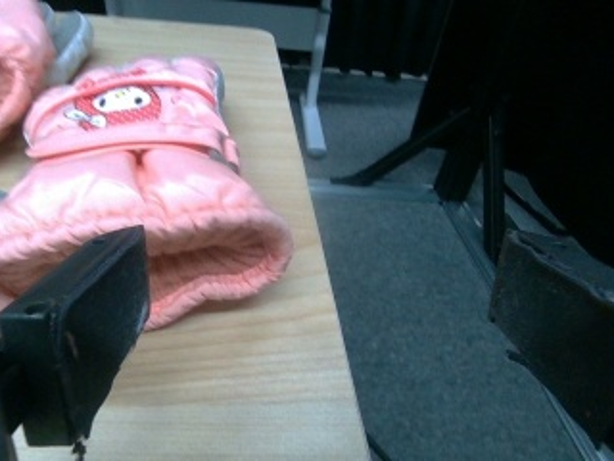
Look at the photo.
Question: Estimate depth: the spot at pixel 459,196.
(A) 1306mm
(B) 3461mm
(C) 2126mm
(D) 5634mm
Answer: (A) 1306mm

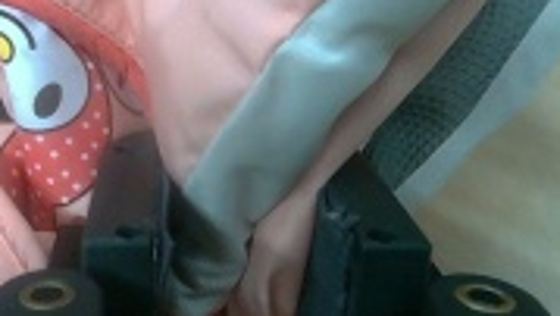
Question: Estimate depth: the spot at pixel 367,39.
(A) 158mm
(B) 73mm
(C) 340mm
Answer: (B) 73mm

